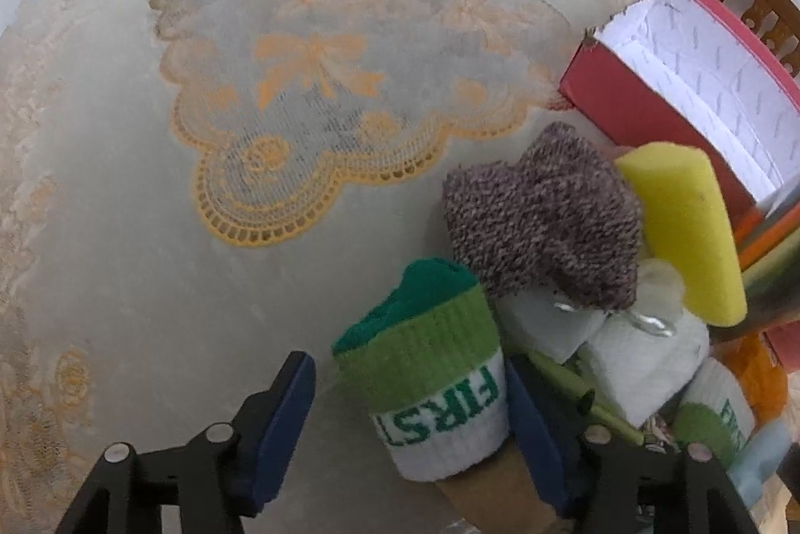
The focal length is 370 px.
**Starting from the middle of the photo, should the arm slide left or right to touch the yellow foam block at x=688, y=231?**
Right.

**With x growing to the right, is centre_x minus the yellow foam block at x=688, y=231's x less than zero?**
Yes.

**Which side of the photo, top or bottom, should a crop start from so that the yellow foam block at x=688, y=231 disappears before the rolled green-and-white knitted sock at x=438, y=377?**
Top.

